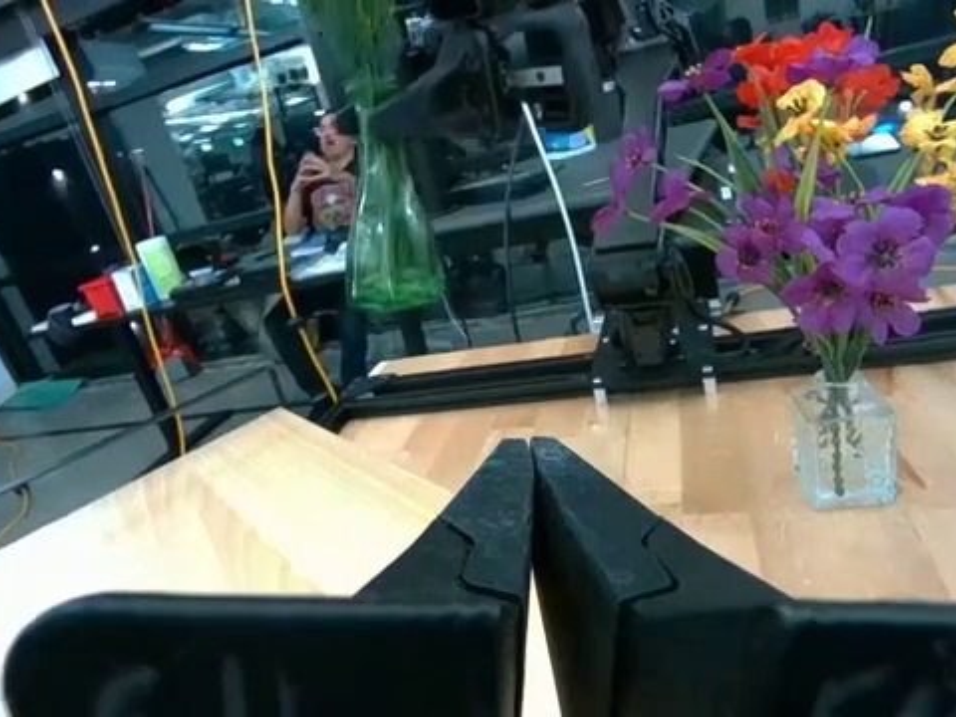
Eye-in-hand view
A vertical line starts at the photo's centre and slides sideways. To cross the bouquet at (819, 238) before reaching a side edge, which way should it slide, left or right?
right
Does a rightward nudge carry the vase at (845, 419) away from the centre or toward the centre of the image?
away from the centre
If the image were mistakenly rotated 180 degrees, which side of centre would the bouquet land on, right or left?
left
